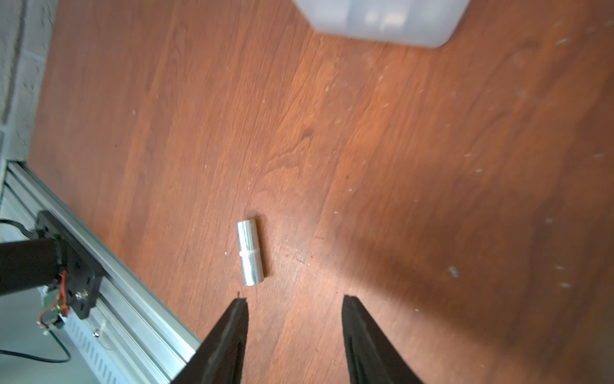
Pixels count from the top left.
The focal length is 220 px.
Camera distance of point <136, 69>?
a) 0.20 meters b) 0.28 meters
b
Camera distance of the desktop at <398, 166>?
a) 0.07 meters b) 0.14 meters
b
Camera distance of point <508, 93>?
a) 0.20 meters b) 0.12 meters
b
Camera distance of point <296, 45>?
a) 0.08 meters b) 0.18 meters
b
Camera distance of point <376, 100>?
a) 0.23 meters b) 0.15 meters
b
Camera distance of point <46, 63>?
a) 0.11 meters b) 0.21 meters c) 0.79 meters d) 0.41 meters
d
